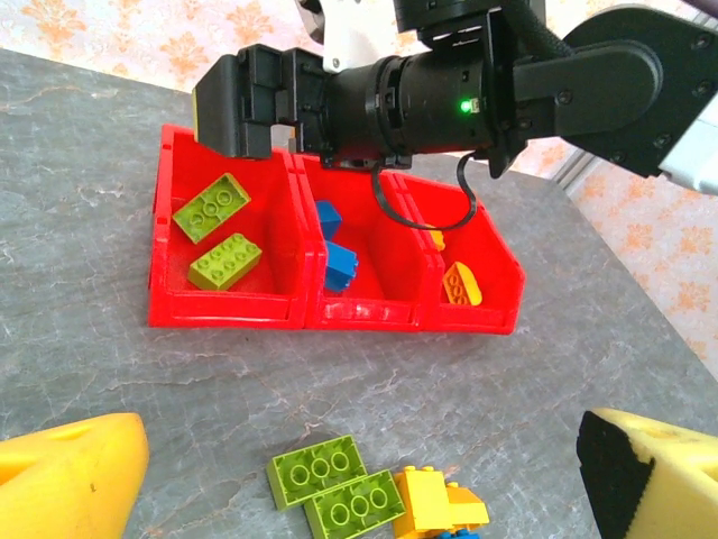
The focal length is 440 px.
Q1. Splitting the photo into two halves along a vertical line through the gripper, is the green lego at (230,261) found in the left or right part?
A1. Left

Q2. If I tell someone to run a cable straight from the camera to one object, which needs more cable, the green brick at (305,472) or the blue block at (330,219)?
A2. The blue block

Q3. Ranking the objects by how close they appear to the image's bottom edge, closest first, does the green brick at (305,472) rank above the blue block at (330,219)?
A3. Yes

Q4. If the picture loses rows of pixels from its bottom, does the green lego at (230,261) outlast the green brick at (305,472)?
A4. Yes

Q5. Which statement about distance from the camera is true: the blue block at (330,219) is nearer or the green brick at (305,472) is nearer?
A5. The green brick is nearer

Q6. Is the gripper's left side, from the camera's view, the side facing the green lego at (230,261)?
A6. Yes

